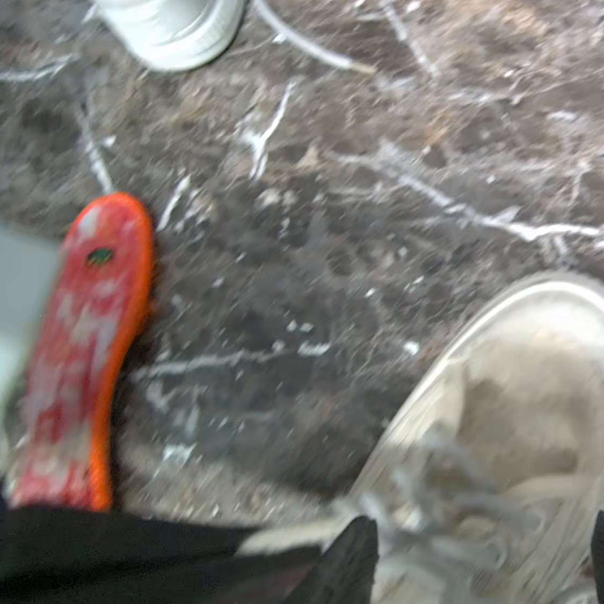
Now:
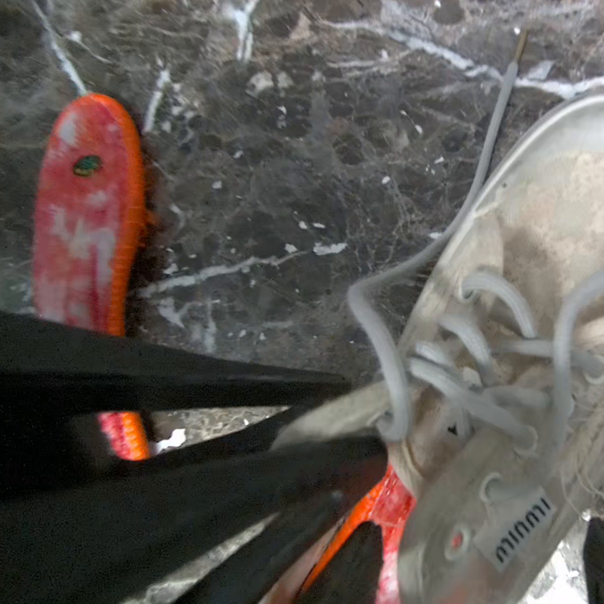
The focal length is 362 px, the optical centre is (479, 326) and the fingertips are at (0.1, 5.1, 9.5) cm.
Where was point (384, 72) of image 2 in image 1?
[376, 201]
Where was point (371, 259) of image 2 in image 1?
[350, 363]
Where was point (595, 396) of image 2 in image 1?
[528, 547]
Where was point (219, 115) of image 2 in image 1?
[228, 222]
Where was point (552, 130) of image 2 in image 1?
[517, 306]
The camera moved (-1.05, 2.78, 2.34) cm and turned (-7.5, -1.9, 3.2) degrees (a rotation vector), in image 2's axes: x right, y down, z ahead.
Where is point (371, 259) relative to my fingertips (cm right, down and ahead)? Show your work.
Match in image 1: (350, 363)
Lens distortion: small, but non-square pixels can throw off triangulation
Depth ≈ 18.4 cm
Right of the camera ≈ -5.5 cm
Down from the camera ≈ -3.2 cm
Offset = (right, down, depth) - fingertips = (-5.5, -3.2, 18.4) - (0.1, 5.1, 9.5) = (-5.6, -8.3, 8.9) cm
Would the fingertips close on that exact spot? no
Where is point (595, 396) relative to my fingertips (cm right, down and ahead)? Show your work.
Match in image 1: (528, 547)
Lens distortion: small, but non-square pixels can throw off triangulation
Depth ≈ 11.5 cm
Right of the camera = (x - centre x) × depth / focal length = (595 - 479) × 11.5 / 362 = 3.7 cm
Down from the camera = (y - centre y) × depth / focal length = (396 - 326) × 11.5 / 362 = 2.2 cm
Offset = (right, down, depth) - fingertips = (3.7, 2.2, 11.5) - (0.1, 5.1, 9.5) = (3.6, -2.9, 2.0) cm
Would the fingertips close on that exact spot? no
